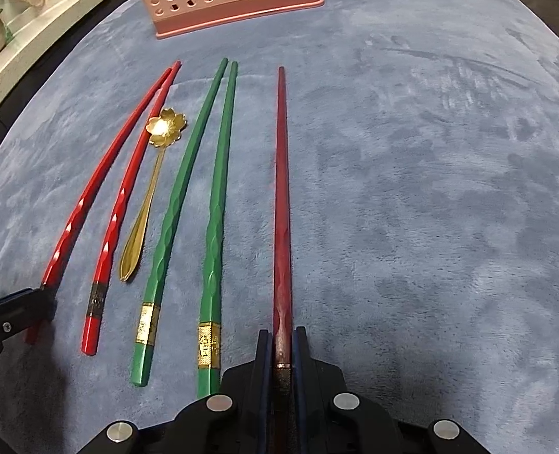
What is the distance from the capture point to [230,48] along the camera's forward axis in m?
0.251

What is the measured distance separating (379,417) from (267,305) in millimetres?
79

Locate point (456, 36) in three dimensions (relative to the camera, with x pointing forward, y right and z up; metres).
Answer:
(0.220, 0.156, 0.177)

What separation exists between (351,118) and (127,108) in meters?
0.179

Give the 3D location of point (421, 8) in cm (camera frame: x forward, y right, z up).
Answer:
(25.5, 14.4, 23.3)

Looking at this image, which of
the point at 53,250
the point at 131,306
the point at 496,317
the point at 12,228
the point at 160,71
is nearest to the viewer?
the point at 496,317

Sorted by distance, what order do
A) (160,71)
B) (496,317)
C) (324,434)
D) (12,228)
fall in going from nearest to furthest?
(324,434), (496,317), (12,228), (160,71)

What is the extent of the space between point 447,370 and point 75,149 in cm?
29.3

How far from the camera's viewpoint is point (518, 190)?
13.9 cm

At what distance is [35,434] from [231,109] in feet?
0.792

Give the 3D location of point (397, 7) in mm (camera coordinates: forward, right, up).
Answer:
(257, 117, 228)

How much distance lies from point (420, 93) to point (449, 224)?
0.100m

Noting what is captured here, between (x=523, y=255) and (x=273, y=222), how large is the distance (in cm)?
12.6

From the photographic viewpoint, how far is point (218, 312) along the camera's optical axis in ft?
0.444

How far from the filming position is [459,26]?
0.230 m

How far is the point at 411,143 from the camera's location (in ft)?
0.541

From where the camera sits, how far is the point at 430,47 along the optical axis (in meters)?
0.213

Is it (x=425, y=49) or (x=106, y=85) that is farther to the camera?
(x=106, y=85)

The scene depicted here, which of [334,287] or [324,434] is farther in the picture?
[334,287]

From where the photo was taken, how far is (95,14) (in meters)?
0.494

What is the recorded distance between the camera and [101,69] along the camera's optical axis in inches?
11.79

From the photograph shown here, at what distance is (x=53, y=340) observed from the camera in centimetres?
14.6

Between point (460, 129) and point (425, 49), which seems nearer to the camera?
point (460, 129)
